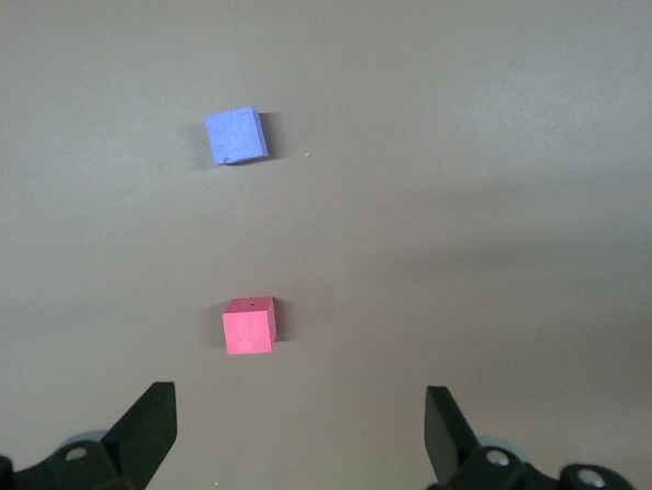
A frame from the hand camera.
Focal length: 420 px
**How far away from the viewer does the spot at pixel column 411, row 401 sit in centimeters?**
64.3 centimetres

**What is the depth value of the spot at pixel column 4, row 44 in centimeters?**
54.8 centimetres

**Am I right that the spot at pixel column 324, row 117 is closer to the camera than the spot at pixel column 553, row 444, or not?**
yes

**How long would a straight line from the spot at pixel column 553, row 444 to the spot at pixel column 4, row 44 be in centimeters?**
97.0 centimetres

**From where this photo was taken, how far away is the spot at pixel column 74, row 333 in centimeters?**
61.9 centimetres

